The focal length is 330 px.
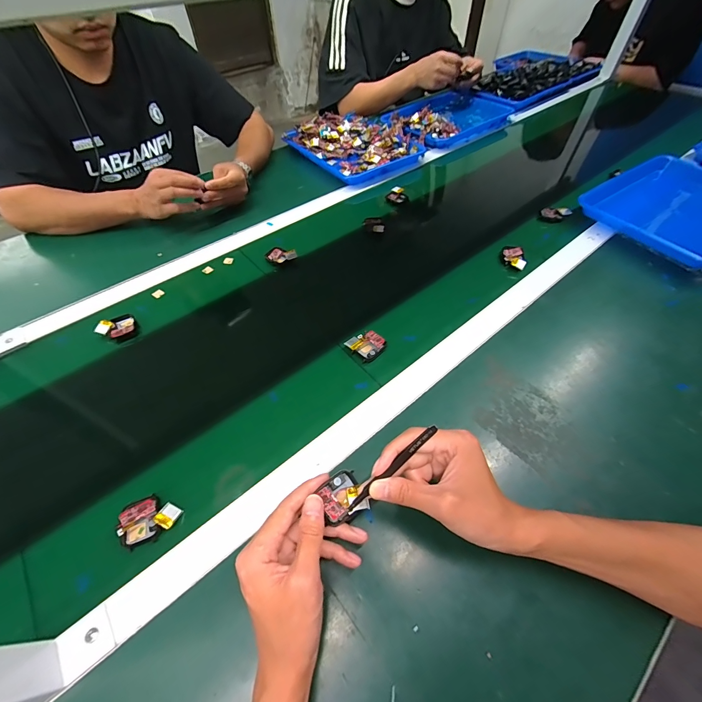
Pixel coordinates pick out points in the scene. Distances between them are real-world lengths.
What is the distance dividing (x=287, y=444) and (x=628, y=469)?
39.1 cm

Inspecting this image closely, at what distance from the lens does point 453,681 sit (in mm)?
270

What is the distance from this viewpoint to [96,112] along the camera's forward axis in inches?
26.83

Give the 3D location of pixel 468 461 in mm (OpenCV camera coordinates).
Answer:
(101, 95, 283)

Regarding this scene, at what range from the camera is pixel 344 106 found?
1.032 metres

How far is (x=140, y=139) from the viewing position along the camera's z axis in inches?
29.49

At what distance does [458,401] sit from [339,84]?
1.074 meters

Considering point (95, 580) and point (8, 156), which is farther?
point (8, 156)

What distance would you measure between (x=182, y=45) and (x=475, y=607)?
111.8 centimetres

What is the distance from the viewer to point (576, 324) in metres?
0.496

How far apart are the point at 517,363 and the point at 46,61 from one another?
99.7cm

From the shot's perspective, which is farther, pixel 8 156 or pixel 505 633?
pixel 8 156

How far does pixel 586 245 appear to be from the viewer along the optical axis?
633mm

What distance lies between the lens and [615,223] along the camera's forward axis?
0.606 metres

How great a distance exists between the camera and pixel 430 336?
0.493m

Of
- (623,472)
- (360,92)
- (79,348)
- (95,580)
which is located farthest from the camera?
(360,92)

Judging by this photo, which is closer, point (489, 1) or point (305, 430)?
point (305, 430)

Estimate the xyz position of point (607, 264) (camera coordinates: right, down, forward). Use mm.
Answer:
(443, -150, 570)

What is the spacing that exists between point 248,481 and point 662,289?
2.305ft

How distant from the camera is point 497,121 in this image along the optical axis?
0.950 meters

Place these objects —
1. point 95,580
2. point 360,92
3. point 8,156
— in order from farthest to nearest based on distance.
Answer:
point 360,92
point 8,156
point 95,580

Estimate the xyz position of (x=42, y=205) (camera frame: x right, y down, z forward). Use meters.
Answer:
(-0.576, -0.271, 0.616)

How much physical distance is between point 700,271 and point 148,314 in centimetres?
92.2
